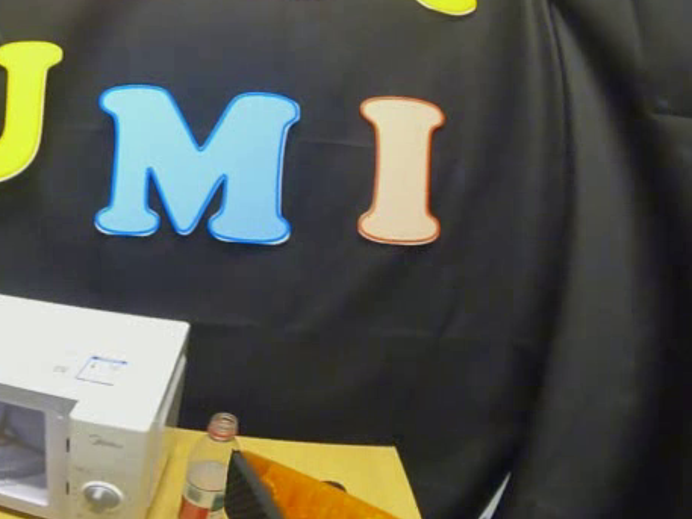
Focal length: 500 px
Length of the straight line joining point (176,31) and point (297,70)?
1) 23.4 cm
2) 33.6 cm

1)

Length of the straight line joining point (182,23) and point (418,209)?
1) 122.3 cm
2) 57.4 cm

2)

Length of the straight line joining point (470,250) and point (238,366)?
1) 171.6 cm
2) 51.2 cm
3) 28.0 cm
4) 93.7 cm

2)

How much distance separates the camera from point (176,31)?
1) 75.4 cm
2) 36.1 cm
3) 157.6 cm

1)

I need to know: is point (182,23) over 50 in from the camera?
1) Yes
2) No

2)

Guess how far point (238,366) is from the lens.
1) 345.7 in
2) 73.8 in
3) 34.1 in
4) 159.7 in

3)

